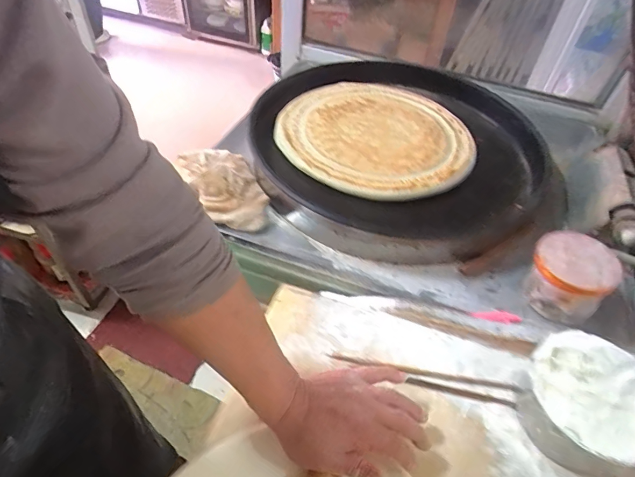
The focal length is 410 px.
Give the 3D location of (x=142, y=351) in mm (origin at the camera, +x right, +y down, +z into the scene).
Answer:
(-588, 381, 1364)

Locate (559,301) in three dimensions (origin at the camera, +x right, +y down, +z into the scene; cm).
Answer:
(31.8, 8.3, 53.1)

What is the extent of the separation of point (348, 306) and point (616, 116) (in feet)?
2.256

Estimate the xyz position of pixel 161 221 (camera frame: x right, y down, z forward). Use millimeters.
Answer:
(-122, -14, 315)

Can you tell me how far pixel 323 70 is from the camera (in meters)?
1.027

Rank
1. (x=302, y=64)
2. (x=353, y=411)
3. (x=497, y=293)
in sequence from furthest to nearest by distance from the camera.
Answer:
(x=302, y=64)
(x=497, y=293)
(x=353, y=411)

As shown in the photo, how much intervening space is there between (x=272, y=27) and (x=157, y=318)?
2.678m

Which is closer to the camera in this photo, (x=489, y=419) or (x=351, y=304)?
(x=489, y=419)

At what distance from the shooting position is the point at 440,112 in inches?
33.13

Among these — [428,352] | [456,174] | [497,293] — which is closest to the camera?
[428,352]

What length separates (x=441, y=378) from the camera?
496 millimetres

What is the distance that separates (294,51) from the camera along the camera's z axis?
3.567 ft

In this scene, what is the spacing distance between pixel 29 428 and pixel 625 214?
2.680 ft

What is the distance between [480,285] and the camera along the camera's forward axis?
0.602m

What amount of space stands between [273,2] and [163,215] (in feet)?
8.691

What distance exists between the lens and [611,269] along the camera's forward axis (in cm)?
49.4

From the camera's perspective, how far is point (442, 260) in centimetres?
62.3

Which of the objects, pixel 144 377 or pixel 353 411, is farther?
pixel 144 377

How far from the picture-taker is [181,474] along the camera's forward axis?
410 millimetres

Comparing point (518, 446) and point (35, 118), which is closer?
point (35, 118)

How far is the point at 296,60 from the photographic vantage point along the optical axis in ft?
3.584

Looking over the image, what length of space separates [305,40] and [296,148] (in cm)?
49.9

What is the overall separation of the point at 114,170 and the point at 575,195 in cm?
71.1
